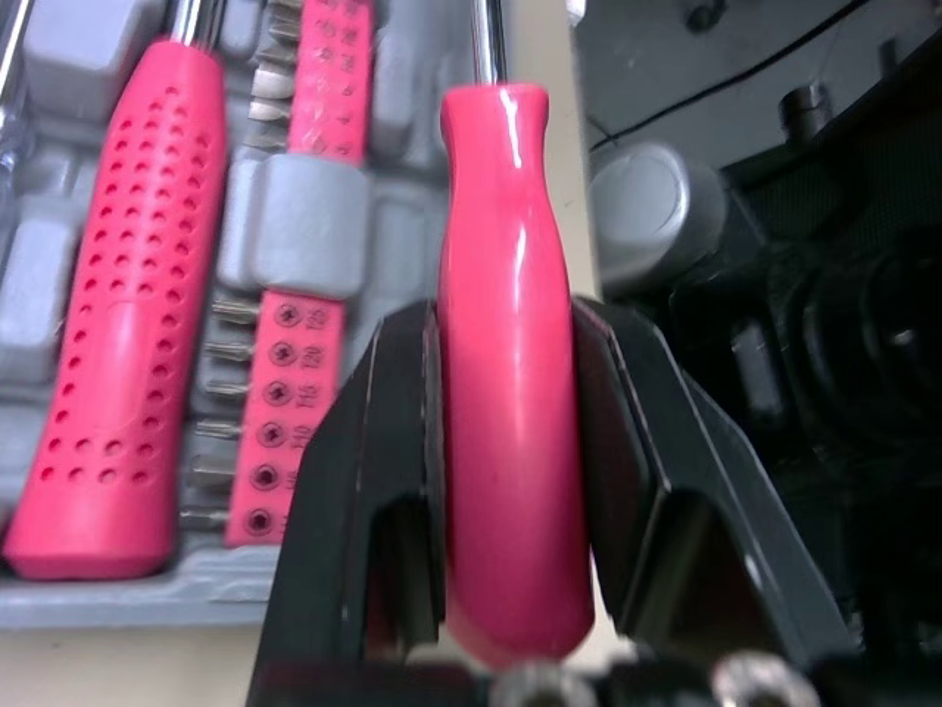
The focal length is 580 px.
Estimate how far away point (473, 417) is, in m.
0.075
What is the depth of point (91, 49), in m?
0.105
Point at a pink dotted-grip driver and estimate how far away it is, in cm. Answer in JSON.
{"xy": [124, 324], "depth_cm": 9.3}
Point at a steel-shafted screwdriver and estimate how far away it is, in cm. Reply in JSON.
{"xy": [502, 486], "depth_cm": 7.1}
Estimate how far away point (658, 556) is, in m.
0.061
